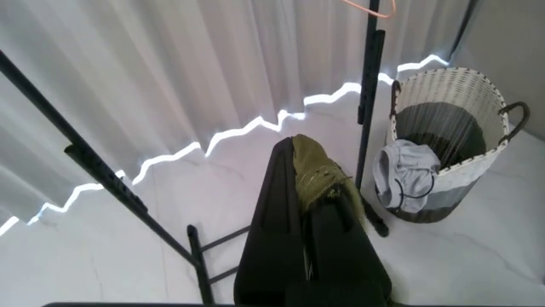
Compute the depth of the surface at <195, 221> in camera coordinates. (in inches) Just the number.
49.3
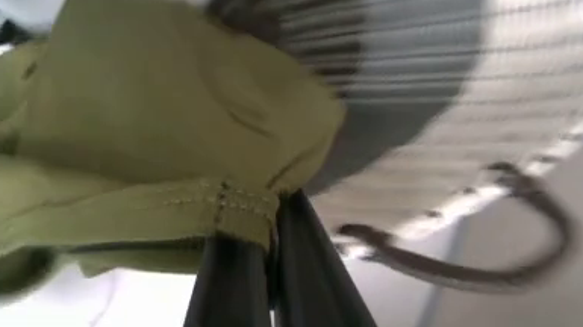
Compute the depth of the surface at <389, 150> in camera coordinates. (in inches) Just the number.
18.9
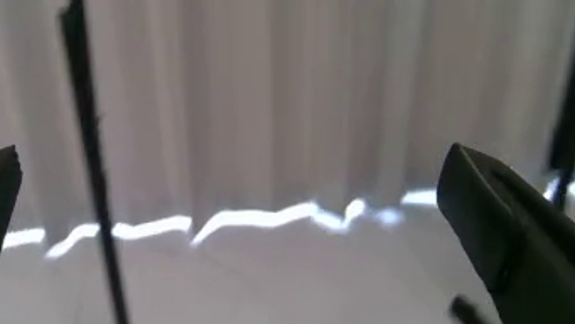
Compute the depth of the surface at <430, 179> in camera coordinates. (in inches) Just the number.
66.6
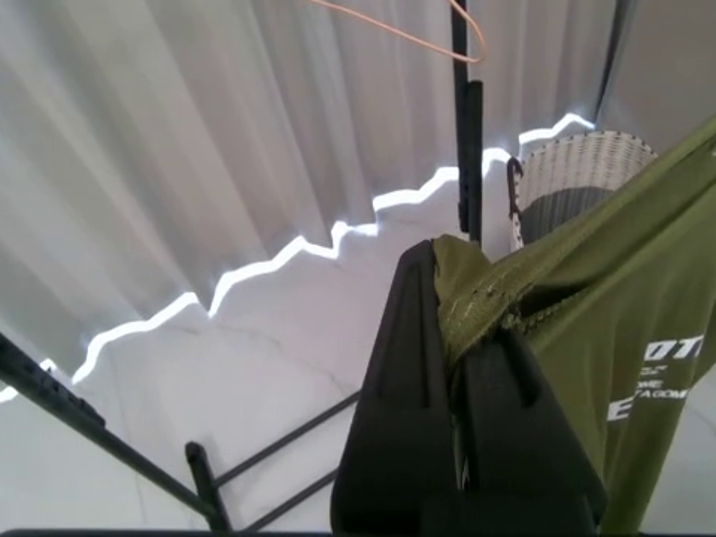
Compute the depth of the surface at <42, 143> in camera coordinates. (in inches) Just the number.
43.4
